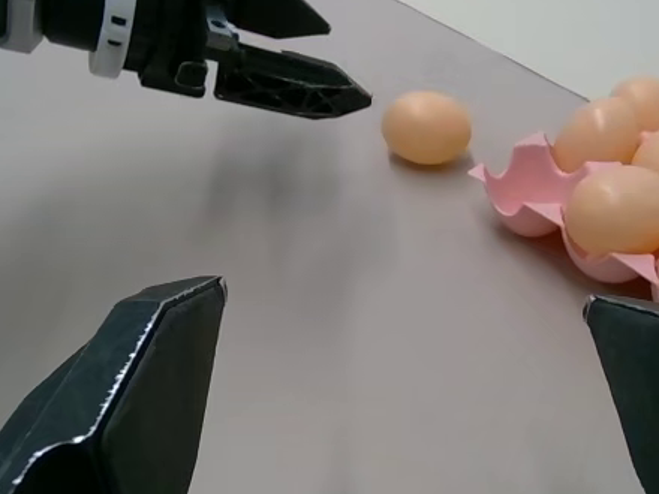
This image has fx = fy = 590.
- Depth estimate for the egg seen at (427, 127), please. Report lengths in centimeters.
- Roughly 31.6 cm from the viewpoint.
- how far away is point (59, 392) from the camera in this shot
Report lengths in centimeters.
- Roughly 6.3 cm from the viewpoint.
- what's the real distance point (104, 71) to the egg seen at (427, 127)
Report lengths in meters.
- Somewhere around 0.160 m.
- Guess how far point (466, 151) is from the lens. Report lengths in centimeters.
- That's 35.0 cm.
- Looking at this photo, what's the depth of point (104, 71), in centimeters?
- Approximately 24.9 cm.
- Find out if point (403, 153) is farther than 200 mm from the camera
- Yes
